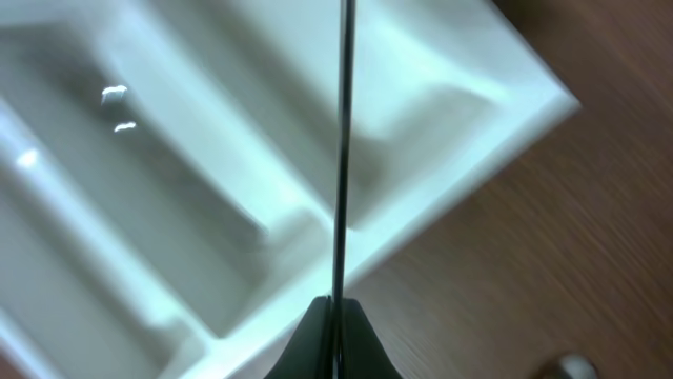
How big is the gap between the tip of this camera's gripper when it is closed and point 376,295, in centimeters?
13.9

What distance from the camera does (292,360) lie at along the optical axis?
0.060 m

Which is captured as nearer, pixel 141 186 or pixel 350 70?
pixel 350 70

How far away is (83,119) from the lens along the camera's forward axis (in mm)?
228

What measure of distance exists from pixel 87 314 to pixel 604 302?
35.2 centimetres

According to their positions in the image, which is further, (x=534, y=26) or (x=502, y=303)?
(x=502, y=303)

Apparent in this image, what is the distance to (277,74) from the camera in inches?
8.35

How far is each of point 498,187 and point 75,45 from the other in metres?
0.291

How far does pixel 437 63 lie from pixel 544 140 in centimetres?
8.2

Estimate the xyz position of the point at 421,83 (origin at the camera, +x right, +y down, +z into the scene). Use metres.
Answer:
(0.050, -0.059, 0.193)

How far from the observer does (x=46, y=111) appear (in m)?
0.218

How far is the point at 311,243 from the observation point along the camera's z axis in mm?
224

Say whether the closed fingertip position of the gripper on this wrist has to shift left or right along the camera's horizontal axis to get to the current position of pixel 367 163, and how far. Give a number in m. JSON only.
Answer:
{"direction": "right", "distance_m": 0.021}

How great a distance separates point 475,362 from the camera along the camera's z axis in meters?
0.223

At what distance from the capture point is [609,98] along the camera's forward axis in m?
0.191

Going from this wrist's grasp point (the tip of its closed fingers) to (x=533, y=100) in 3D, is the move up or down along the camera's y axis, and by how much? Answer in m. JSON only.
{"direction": "up", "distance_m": 0.073}

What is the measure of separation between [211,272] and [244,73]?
13.3 cm

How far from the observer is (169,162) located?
0.755ft

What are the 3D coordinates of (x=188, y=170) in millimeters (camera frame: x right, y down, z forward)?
(-98, -12, 229)

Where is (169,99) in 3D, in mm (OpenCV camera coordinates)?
(-108, -59, 225)

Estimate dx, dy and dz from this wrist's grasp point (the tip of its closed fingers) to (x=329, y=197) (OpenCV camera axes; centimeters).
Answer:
(-0.2, -2.9, 12.4)

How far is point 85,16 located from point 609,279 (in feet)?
1.223

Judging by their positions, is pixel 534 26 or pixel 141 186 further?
pixel 141 186

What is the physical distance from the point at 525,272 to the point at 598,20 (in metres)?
0.149

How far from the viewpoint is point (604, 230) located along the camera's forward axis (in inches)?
7.91
